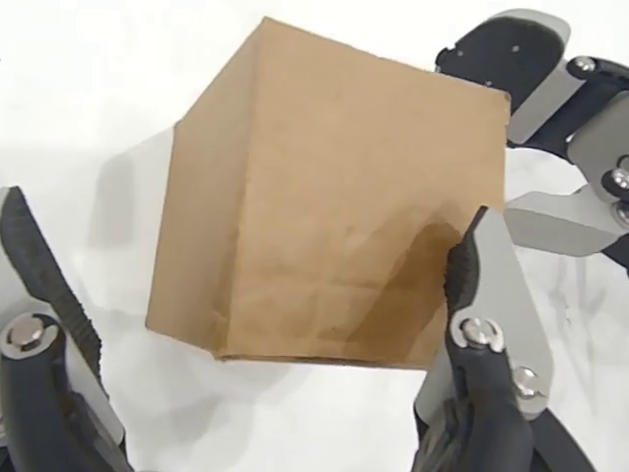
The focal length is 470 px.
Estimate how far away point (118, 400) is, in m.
0.161
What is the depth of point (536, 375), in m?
0.084
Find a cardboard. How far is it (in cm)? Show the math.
Position in the image: (325, 177)
Endpoints: (277, 359), (373, 57)
Apparent size = √((373 − 277)² + (359 − 57)²) = 317 px
True size ≈ 8.1 cm
Distance from the camera = focal length × true size ÷ apparent size = 470 × 8.1 ÷ 317 = 12.0 cm
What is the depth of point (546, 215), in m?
0.161
